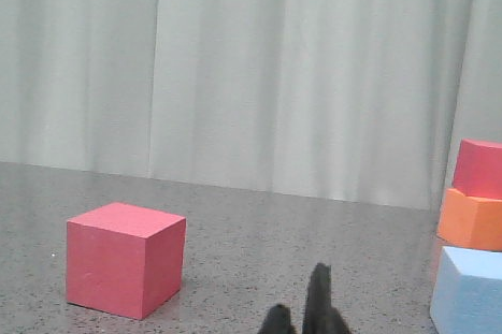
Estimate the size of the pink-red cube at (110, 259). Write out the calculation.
Physical size ≈ 8.1 cm
Opposite edges: (66, 256), (182, 265)
Size in the image = √((182 − 66)² + (265 − 256)²) = 116 px
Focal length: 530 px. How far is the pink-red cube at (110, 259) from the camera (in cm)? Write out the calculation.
Distance = focal length × physical size / size in the image = 530 × 8.1 / 116 = 37.0 cm
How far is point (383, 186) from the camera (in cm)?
79.6
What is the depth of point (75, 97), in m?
0.758
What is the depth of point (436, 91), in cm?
77.4
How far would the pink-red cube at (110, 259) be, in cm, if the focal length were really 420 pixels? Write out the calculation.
Distance = focal length × physical size / size in the image = 420 × 8.1 / 116 = 29.3 cm
